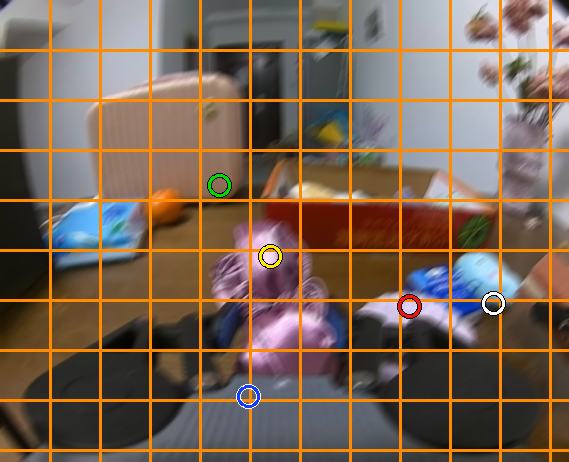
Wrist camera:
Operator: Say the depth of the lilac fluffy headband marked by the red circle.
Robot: Around 16.7 cm.
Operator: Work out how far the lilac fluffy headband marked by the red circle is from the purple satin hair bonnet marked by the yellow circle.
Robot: Roughly 10.4 cm in a straight line.
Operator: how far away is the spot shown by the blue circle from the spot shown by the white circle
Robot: About 28.1 cm apart.
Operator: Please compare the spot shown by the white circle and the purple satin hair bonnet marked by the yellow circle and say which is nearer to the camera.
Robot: It looks like the purple satin hair bonnet marked by the yellow circle is nearer.
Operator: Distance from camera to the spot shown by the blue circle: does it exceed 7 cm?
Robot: Nope.
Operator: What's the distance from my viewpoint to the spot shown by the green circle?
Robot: Close to 46.1 cm.
